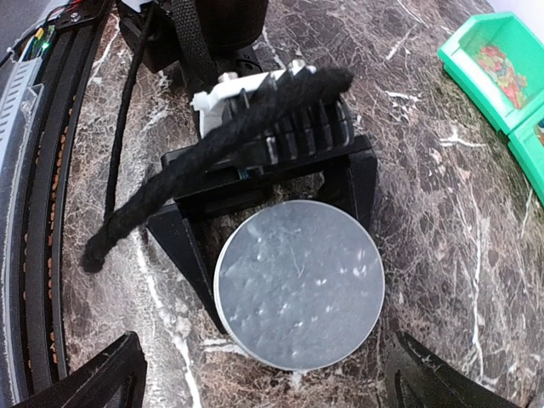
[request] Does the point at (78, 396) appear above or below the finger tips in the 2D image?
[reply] In the 2D image, the point at (78, 396) is below the finger tips.
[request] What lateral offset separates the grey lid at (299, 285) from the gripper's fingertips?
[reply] Just about 1.6 cm right.
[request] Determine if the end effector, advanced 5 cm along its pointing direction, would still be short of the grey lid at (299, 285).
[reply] no
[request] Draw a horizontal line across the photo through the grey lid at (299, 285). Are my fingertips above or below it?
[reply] In the photo, the fingertips are below the grey lid at (299, 285).
